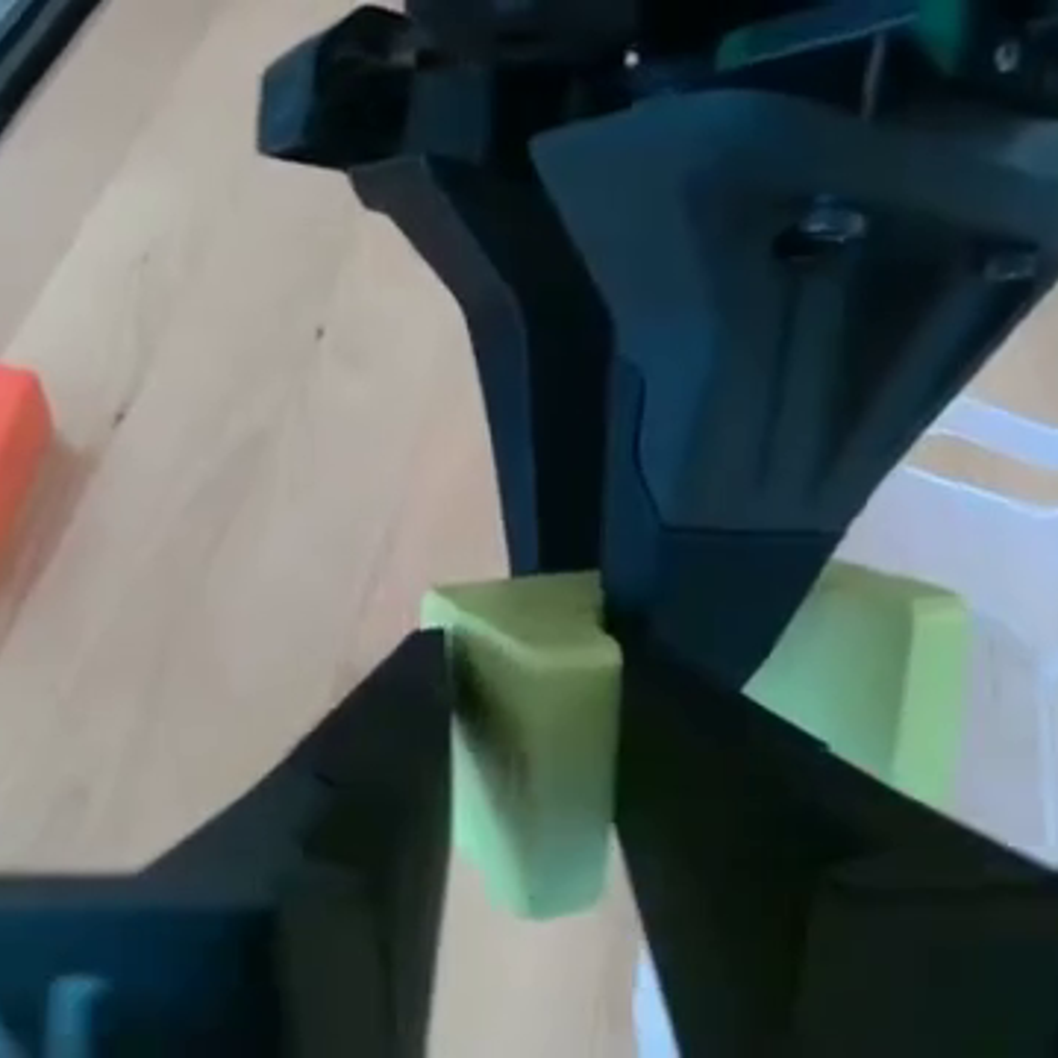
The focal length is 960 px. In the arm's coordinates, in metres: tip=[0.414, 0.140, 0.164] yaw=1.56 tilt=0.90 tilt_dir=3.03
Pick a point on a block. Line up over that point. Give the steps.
Block: at (527, 692)
Going straight down, the gripper lands at: (532, 695)
Offset right in the image ≈ -0.003 m
Offset up in the image ≈ -0.005 m
Image right, in the arm's axes = (cos(yaw), sin(yaw)) = (cos(1.56), sin(1.56)) = (0.011, 1.000)
Image up, in the arm's axes = (-sin(yaw), cos(yaw)) = (-1.000, 0.011)
Move = offset right · image right + offset up · image up = -0.003 · (0.011, 1.000) + (-0.005) · (-1.000, 0.011) = (0.005, -0.003) m
New position = tip + move = (0.414, 0.140) + (0.005, -0.003) = (0.419, 0.137) m
Distance to move = √(0.005² + (-0.003)²) = 0.006 m
Lined up to begin with (within 0.02 m)? 0.006 < 0.02, so yes
